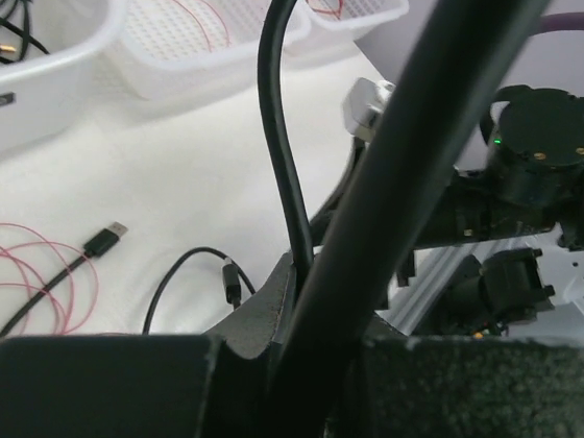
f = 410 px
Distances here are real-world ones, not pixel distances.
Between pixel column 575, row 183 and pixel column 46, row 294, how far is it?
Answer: About 43.0 centimeters, straight-line.
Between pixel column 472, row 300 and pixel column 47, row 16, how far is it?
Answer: About 61.6 centimeters, straight-line.
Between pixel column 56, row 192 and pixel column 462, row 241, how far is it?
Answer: About 38.1 centimeters, straight-line.
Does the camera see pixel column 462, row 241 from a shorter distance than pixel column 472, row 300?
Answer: yep
